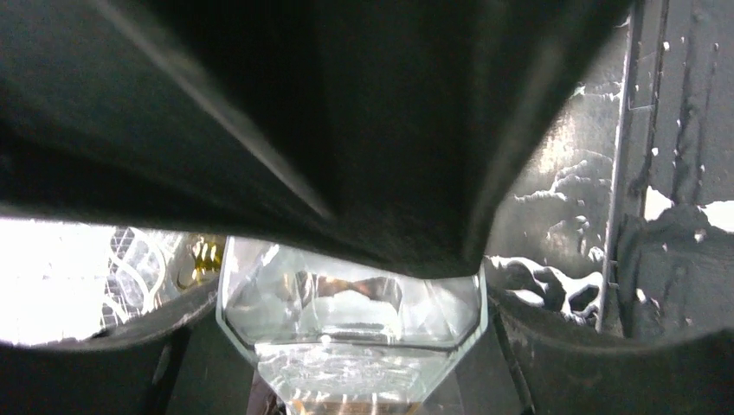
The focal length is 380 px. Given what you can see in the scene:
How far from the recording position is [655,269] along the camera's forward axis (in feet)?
0.594

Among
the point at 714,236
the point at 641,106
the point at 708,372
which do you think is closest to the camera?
the point at 708,372

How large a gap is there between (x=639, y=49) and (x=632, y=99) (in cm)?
2.6

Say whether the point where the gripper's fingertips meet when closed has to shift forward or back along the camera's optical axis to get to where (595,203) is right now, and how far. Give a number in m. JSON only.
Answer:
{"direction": "forward", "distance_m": 0.048}

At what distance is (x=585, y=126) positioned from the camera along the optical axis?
0.203 m

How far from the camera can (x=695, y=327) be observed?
170 mm

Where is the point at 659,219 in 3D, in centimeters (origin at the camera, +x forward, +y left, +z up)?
(18.1, -14.7, -0.4)

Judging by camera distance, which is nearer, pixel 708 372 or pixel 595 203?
pixel 708 372

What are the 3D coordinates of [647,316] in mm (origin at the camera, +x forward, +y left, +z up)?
(181, -141, -52)

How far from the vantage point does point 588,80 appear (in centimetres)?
20.5

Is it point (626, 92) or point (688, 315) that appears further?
point (626, 92)

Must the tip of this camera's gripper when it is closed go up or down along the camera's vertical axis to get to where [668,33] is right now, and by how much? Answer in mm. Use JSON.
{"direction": "up", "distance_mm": 107}

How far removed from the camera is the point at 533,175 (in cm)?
21.8

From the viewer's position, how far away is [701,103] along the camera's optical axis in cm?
17.6

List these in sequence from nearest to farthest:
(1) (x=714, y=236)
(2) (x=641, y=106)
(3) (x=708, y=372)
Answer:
(3) (x=708, y=372) → (1) (x=714, y=236) → (2) (x=641, y=106)

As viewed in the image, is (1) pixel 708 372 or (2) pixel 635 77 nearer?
(1) pixel 708 372

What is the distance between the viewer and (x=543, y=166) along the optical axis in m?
0.215

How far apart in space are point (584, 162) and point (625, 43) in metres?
0.065

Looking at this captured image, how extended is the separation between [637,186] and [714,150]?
0.033m

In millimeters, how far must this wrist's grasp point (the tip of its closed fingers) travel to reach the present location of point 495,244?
116

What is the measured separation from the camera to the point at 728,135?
0.170m

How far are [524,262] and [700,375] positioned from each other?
0.198 meters

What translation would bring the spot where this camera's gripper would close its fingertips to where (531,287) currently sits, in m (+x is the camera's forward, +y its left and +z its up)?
(0.064, -0.101, -0.026)

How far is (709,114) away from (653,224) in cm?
5.6

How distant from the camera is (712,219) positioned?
170mm

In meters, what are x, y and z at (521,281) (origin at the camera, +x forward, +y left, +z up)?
(0.217, -0.094, -0.041)

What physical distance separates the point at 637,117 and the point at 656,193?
0.040 m
